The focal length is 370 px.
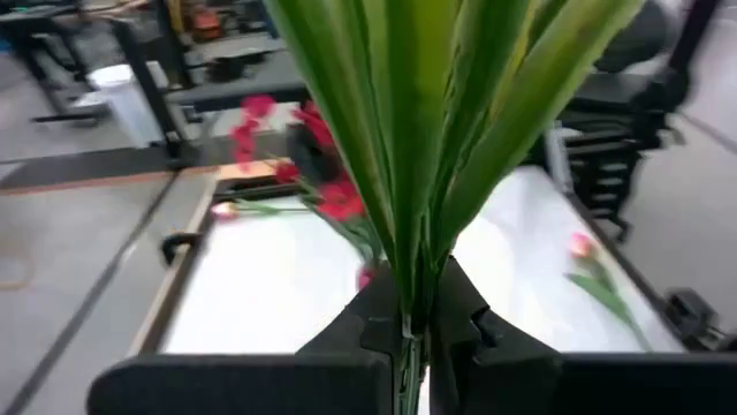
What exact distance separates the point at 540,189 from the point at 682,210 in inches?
68.70

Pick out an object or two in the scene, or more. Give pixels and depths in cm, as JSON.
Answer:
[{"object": "leaves", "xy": [426, 115], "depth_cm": 7.6}]

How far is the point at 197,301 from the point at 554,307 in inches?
22.75

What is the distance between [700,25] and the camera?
2.353 feet

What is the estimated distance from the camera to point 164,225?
7.813 ft

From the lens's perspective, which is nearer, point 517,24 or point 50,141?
point 517,24

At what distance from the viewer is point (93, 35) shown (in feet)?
12.594

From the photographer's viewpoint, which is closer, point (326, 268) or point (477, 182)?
point (477, 182)

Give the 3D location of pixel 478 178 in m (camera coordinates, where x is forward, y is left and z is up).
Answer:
(0.084, -0.024, 0.007)

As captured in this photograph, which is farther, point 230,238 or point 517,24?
point 230,238

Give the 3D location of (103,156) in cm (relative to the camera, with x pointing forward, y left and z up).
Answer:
(328.1, 238.9, 48.6)

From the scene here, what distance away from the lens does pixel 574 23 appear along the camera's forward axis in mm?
74

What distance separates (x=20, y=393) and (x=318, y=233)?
173.1cm

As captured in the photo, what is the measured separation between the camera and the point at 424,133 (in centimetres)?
7.7

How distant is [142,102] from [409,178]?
353.8 centimetres

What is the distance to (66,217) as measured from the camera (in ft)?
8.469

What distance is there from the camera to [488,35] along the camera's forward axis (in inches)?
2.88

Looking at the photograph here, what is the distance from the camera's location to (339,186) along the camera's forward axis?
1.031ft
